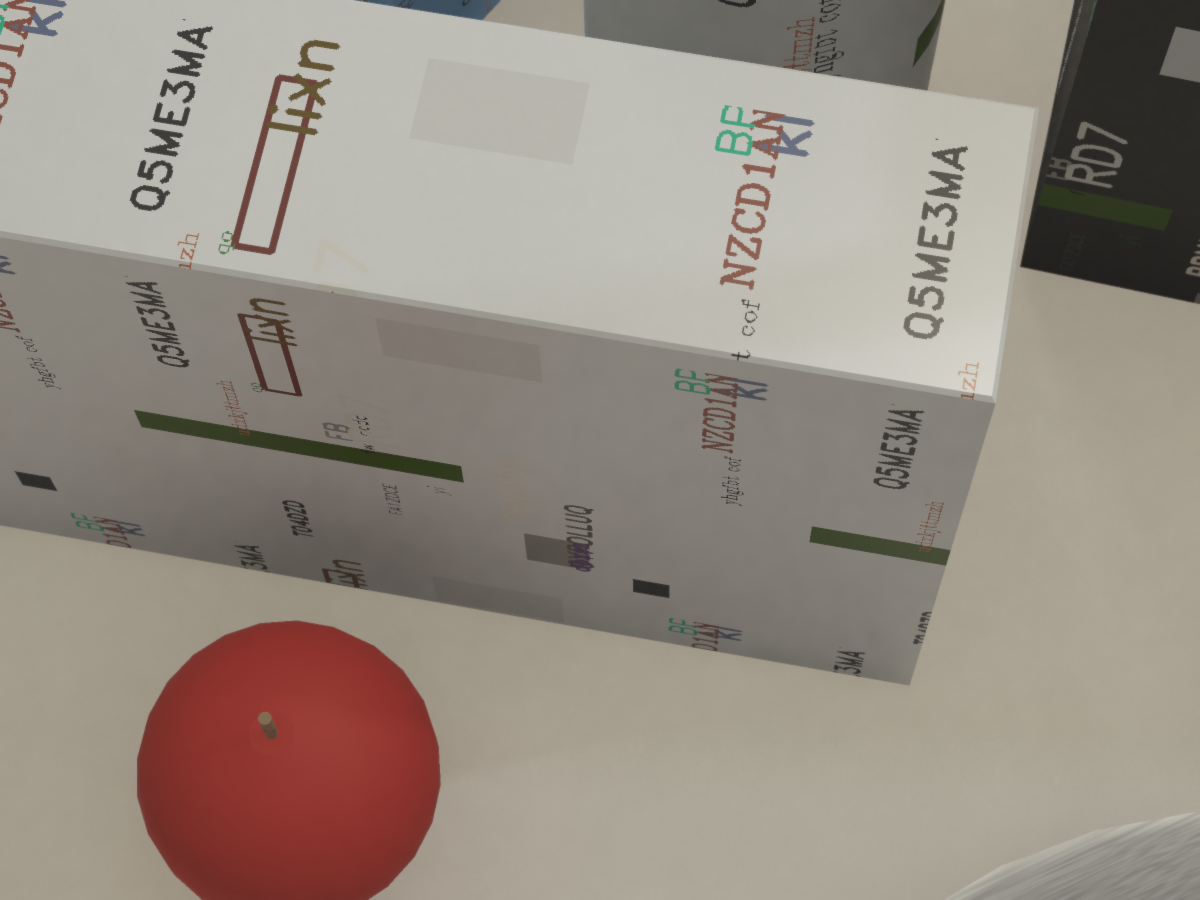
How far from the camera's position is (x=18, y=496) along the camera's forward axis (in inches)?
22.57

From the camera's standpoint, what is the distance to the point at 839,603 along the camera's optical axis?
53.8 cm

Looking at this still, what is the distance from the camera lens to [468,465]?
0.51 meters

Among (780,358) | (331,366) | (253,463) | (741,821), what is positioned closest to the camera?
(780,358)

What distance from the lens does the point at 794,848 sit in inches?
22.27

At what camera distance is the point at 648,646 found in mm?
583

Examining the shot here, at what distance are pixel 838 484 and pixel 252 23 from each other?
0.424 feet

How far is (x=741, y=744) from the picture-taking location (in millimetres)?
574

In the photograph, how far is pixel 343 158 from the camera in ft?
1.49

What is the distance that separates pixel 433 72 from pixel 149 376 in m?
0.08

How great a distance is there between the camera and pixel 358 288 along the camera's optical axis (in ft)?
1.46

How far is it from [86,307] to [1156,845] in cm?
23.7

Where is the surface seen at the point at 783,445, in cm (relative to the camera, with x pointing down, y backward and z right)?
(-0.1, -46.8, 3.2)

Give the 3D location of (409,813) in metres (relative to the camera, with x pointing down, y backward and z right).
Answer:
(0.071, -0.529, -0.037)

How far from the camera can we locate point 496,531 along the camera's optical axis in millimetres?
537

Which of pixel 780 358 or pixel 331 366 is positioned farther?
pixel 331 366

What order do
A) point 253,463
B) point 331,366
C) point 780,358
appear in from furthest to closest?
point 253,463
point 331,366
point 780,358

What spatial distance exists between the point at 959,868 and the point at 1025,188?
173 millimetres

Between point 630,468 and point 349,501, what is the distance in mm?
71

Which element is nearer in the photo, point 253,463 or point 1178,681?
point 253,463

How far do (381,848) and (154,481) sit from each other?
0.09 meters

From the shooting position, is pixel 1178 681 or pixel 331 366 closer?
pixel 331 366

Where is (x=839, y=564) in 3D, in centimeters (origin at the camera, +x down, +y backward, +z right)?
(2.2, -51.7, 4.6)
